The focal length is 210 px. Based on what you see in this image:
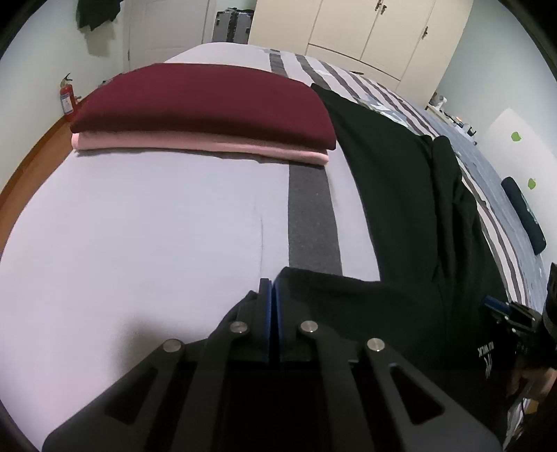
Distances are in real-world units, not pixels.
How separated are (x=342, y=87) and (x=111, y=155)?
559 mm

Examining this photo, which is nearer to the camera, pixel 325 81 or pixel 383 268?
pixel 383 268

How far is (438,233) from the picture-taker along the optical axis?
201mm

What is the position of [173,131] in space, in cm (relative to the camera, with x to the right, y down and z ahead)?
(-9.4, -9.1, 17.3)

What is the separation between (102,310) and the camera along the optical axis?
98 mm

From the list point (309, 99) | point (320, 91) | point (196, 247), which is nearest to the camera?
point (196, 247)

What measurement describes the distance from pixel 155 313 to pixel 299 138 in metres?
0.19

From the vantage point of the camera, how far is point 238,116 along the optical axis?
0.574 feet

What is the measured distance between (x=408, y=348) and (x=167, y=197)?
213mm

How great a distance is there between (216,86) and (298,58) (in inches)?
25.00

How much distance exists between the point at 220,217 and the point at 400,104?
795mm

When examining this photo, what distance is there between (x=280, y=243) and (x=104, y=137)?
20.9 cm

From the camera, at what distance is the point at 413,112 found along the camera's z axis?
587 millimetres

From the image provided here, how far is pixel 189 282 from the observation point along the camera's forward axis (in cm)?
12.6

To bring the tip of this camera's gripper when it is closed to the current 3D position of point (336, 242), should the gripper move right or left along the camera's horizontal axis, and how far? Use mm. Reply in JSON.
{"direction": "right", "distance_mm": 51}

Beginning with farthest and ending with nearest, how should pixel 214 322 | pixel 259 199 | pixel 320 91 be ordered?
pixel 320 91, pixel 259 199, pixel 214 322

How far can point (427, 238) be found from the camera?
0.19 meters

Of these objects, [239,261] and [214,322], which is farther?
[239,261]

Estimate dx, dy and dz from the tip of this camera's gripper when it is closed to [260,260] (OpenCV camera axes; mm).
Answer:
(-9, -13, 16)

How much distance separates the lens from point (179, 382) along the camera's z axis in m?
0.05

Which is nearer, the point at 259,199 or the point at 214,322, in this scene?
the point at 214,322

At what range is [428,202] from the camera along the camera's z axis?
0.23m

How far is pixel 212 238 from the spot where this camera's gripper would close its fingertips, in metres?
0.05

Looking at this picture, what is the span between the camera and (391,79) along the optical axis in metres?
1.12

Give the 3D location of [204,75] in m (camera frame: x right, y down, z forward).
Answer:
(-0.082, -0.181, 0.198)

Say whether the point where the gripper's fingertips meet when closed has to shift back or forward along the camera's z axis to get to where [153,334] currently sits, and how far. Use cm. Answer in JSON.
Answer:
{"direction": "back", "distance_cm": 2.9}

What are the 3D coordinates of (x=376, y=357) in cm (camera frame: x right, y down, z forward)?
(3.4, 4.3, 5.6)
